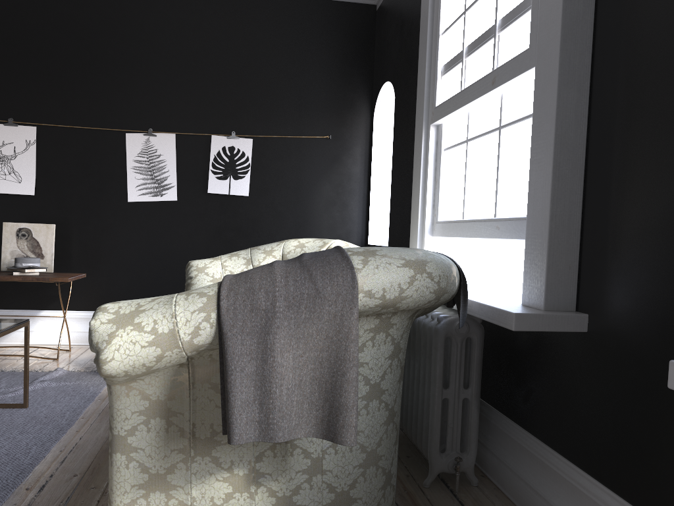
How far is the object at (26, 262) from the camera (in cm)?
502.9
